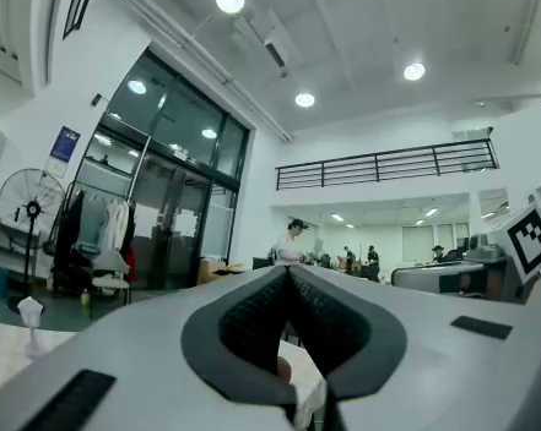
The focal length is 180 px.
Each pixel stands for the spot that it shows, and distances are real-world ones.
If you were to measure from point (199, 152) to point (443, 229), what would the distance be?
990.1cm

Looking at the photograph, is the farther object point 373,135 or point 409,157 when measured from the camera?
point 373,135

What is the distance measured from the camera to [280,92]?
4.984 meters

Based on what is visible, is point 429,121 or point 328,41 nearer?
point 328,41

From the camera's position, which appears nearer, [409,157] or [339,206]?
[409,157]

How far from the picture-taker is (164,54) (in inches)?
107.13

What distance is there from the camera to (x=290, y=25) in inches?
113.60

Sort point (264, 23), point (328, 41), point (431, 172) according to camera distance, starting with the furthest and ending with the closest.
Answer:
point (431, 172)
point (328, 41)
point (264, 23)

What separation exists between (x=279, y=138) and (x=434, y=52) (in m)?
5.609

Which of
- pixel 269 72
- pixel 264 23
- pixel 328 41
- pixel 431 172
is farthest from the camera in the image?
pixel 269 72

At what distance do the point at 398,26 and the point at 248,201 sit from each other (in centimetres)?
594.2

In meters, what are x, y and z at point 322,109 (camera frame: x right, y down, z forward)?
(1.746, -3.566, 5.440)

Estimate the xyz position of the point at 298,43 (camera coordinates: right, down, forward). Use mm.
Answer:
(657, -4261, 3346)

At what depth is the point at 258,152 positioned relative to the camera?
5.423m

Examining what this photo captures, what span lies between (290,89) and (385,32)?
124.80 inches

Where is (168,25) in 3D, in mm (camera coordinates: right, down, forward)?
(-2140, -3587, 2207)

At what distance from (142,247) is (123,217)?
1.022 meters

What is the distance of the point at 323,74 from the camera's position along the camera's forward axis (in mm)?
4128

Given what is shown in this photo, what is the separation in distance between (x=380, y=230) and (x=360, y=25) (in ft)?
24.539

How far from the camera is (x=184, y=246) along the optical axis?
3935 mm

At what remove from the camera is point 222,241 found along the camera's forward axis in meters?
4.877

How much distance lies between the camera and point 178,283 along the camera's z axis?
380.9cm

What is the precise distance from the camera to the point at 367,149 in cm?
469.2
